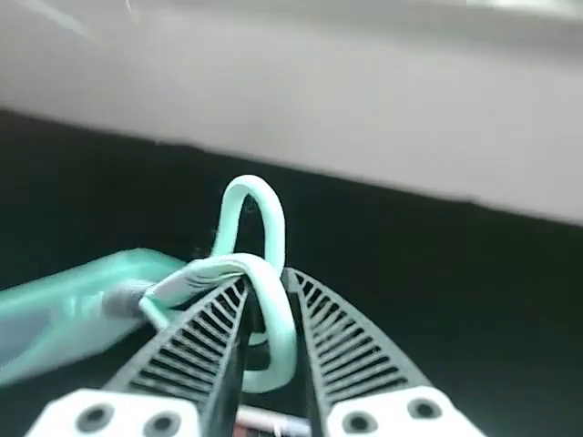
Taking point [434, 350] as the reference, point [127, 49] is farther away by 10.0 cm.
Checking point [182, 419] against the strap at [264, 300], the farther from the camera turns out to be the strap at [264, 300].
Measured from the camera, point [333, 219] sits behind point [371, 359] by 45.5 cm.
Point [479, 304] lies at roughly 45.6 cm from the camera.
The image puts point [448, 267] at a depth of 49.1 cm.
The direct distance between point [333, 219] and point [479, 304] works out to 19.8 cm.
